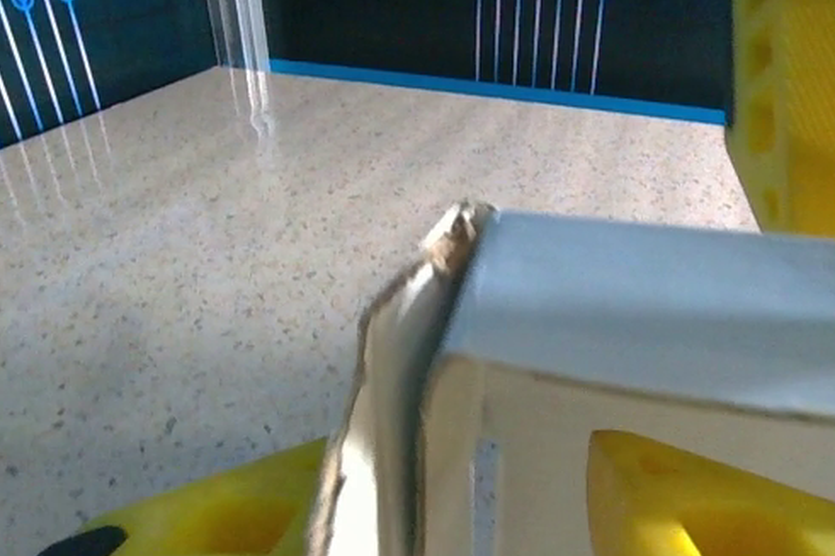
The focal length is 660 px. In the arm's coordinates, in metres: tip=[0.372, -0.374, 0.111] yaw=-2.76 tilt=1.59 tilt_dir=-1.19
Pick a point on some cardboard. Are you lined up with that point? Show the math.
Cardboard: at (594, 313)
Going straight down, the gripper lands at: (488, 466)
Gap right in the image: about 0.013 m
Gap up in the image: about -0.003 m
Image right, in the arm's axes = (cos(yaw), sin(yaw)) = (cos(-2.76), sin(-2.76)) = (-0.928, -0.372)
Image up, in the arm's axes = (-sin(yaw), cos(yaw)) = (0.372, -0.928)
Move = gap right * image right + gap up * image up = 0.013 * (-0.928, -0.372) + (-0.003) * (0.372, -0.928) = (-0.013, -0.002) m
New position = tip + move = (0.372, -0.374) + (-0.013, -0.002) = (0.359, -0.376) m
Length of the move = sqrt((-0.013)^2 + (-0.002)^2) = 0.013 m
Lined up (within 0.02 m)? 0.013 < 0.02, so yes
